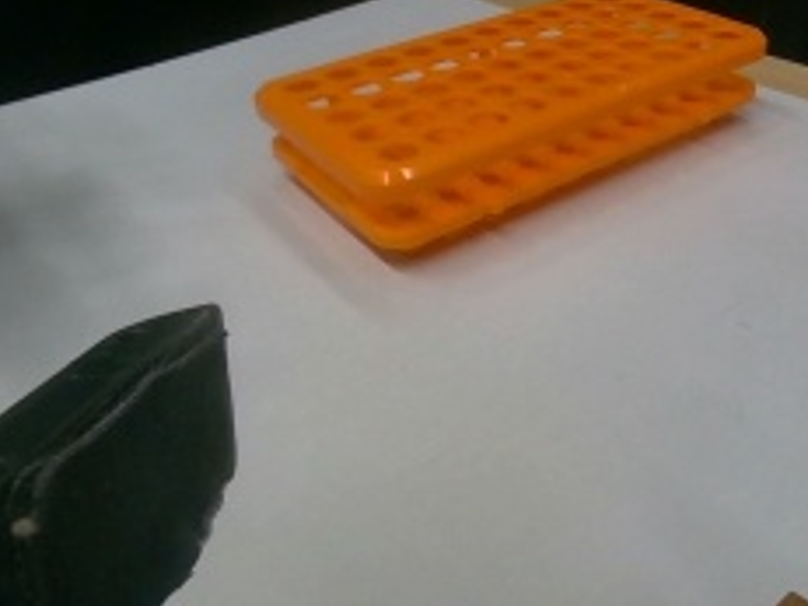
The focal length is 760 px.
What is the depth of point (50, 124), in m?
0.456
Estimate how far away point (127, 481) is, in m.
0.067
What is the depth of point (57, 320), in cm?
30.3
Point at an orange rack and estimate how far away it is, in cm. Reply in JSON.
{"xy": [442, 127], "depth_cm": 32.5}
